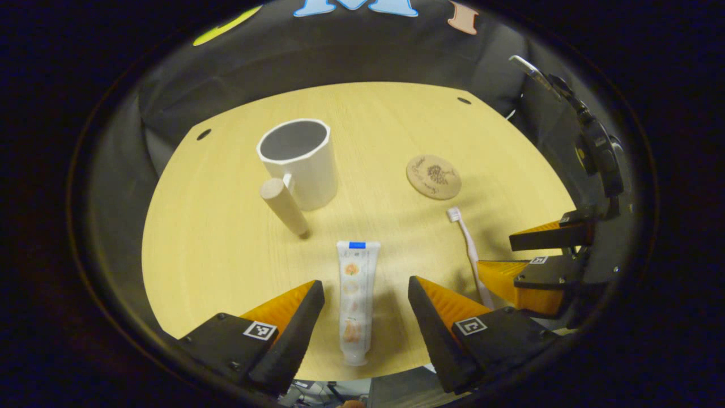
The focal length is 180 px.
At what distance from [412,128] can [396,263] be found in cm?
31.6

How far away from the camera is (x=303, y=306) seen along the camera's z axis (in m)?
0.101

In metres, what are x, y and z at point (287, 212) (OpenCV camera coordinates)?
(-0.067, 0.004, 0.154)

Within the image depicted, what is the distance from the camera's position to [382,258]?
0.691 ft

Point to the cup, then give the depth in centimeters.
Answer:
(301, 162), 15.3 centimeters

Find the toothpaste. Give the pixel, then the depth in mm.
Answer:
(355, 295), 177 mm

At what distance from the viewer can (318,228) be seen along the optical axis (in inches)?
8.97

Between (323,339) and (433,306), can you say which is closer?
(433,306)

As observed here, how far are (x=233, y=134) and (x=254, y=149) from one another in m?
0.145

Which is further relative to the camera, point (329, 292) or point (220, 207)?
point (220, 207)

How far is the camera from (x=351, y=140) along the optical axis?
1.050 ft

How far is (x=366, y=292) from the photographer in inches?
7.07

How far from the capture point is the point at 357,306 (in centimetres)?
17.0

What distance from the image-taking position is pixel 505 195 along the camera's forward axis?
265 millimetres

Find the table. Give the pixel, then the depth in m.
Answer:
(226, 226), 0.224 m

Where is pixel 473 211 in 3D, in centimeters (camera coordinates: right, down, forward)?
(17.6, 0.4, 24.7)

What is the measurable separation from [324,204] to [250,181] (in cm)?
15.6

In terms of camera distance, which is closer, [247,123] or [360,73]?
[247,123]

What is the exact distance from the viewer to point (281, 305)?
97 millimetres

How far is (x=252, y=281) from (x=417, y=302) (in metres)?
0.197
